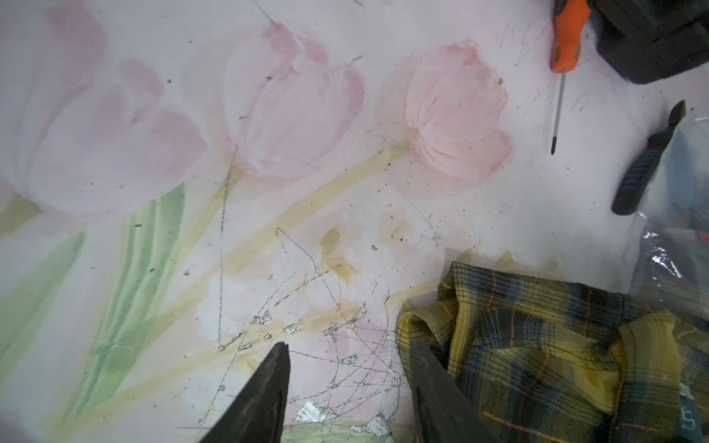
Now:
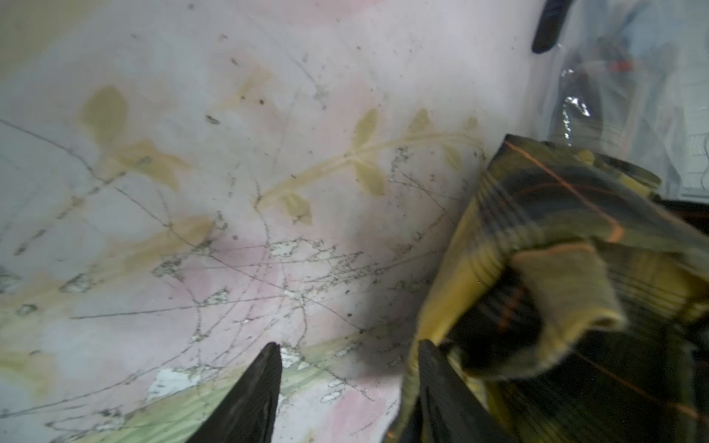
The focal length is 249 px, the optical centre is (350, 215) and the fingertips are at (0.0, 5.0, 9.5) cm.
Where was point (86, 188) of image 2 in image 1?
[310, 276]
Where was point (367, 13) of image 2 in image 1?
[472, 190]
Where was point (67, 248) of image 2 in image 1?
[293, 307]
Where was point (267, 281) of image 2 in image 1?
[380, 358]
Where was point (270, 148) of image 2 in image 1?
[400, 267]
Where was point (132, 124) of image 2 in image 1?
[338, 246]
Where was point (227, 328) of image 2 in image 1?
[349, 385]
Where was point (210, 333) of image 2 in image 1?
[339, 384]
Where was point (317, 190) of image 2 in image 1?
[423, 299]
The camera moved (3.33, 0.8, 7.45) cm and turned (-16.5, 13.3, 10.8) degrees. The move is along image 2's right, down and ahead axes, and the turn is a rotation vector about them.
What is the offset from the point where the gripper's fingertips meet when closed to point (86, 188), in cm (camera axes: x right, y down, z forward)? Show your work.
In image 1: (310, 276)
Lens distortion: small
Without the rotation = (310, 276) rotated by (16.5, -13.3, -10.8) degrees = (256, 217)
Parallax in x = 256 - 86 = 170 px
Pixels from centre = 256 - 350 = -94 px
Depth = (focal length · move right - pixels from centre · move ahead) / parallax = (249 · 3.33 - (-94) · 7.45) / 170 = (829.17 - (-700.3)) / 170 = 1529.47 / 170 = 9.0 cm
Right of the camera = (x - centre x) · depth / focal length = (86 - 350) · 9.0 / 249 = -9.5 cm
Down from the camera = (y - centre y) · depth / focal length = (188 - 215) · 9.0 / 249 = -1.0 cm
From the fingertips = (right, down, depth) - fingertips = (-9.5, -1.0, 9.0) - (0.0, 5.0, 9.5) = (-9.5, -6.0, -0.5) cm
Is that point where the fingertips would close? no
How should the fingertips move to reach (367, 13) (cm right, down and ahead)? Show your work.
In image 1: (472, 190)
Lens distortion: small, but non-square pixels can throw off triangulation
Depth ≈ 13.5 cm
Right of the camera ≈ 1.0 cm
Down from the camera ≈ -10.3 cm
From the fingertips = (right, down, depth) - fingertips = (1.0, -10.3, 13.5) - (0.0, 5.0, 9.5) = (1.0, -15.3, 4.0) cm
Is that point where the fingertips would close? no
